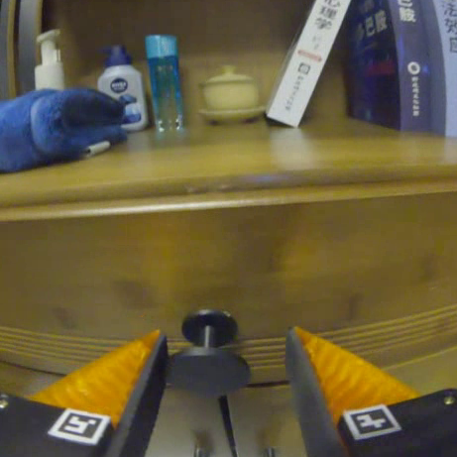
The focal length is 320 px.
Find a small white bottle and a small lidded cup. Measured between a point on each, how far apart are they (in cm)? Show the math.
Small white bottle: at (123, 89), depth ≈ 37.4 cm
Small lidded cup: at (231, 92), depth ≈ 35.0 cm
Gap in the image plane ≈ 14.1 cm
Depth gap = 37.4 − 35.0 = 2.4 cm
Total distance = √(gap in the image plane² + depth gap²) = √(14.1² + 2.4²) = 14.3 cm
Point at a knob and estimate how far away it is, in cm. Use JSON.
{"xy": [209, 354], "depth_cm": 11.5}
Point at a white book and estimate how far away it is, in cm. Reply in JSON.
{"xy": [316, 43], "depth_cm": 27.4}
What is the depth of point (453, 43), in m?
0.201
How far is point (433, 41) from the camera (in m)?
0.214
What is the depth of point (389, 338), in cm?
16.3
